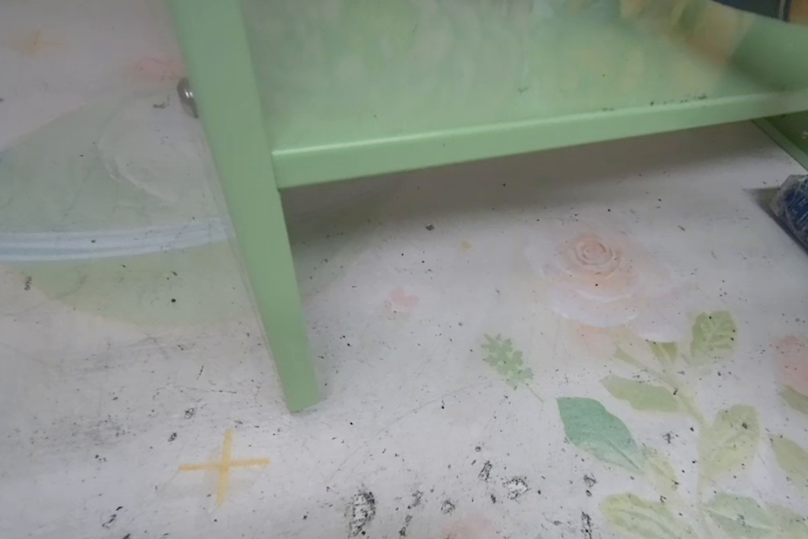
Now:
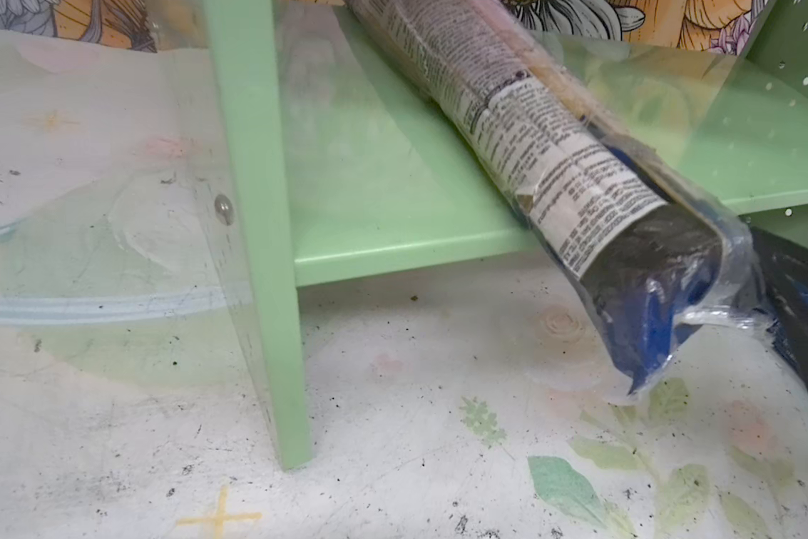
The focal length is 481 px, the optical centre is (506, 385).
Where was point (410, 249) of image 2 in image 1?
[414, 141]
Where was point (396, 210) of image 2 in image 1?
[397, 95]
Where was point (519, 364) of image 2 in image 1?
[547, 298]
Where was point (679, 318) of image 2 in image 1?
moved
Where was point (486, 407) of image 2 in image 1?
[510, 345]
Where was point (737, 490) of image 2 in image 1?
[790, 433]
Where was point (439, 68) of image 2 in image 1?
out of view
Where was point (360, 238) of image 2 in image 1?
[352, 126]
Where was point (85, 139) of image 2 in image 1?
[72, 62]
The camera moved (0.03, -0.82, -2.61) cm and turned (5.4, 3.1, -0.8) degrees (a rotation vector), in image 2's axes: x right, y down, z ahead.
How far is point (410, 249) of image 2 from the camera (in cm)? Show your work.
In image 1: (414, 141)
Lens distortion: small, but non-square pixels can throw off triangulation
Depth ≈ 16.9 cm
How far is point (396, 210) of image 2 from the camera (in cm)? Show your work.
In image 1: (397, 95)
Lens distortion: small, but non-square pixels can throw off triangulation
Depth ≈ 17.7 cm
